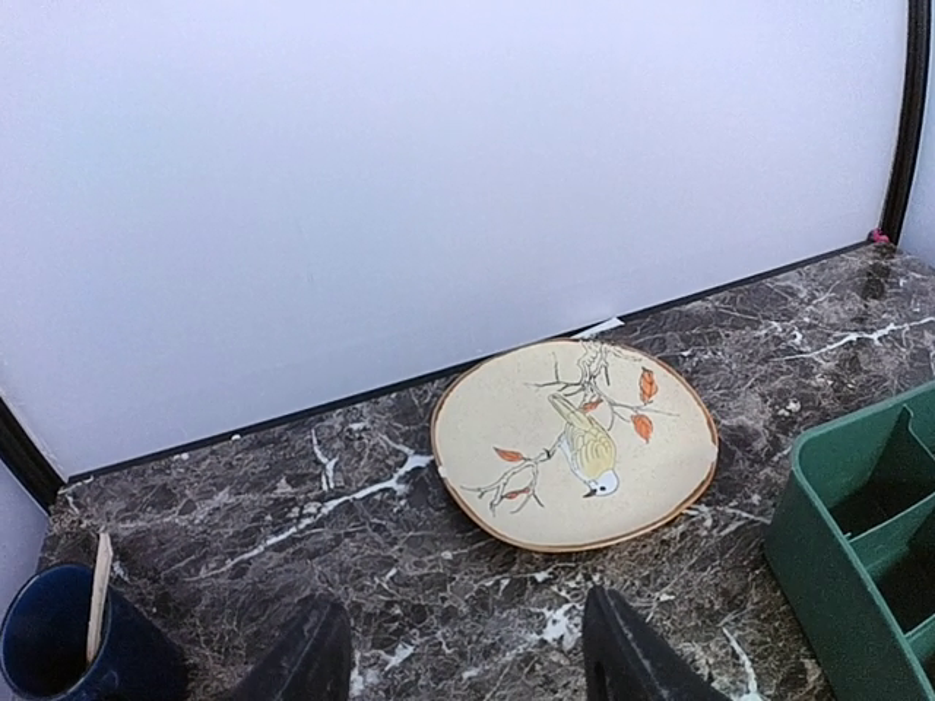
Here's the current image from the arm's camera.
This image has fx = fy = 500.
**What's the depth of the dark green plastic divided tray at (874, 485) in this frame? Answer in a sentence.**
It's 0.258 m away.

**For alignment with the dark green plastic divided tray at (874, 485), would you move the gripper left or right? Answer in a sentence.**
For the dark green plastic divided tray at (874, 485), it's right.

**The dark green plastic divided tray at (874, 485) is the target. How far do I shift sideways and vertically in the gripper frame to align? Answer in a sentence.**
In gripper coordinates, pointing the fingers straight at the dark green plastic divided tray at (874, 485) calls for a shift of 0.292 m right and 0.106 m down.

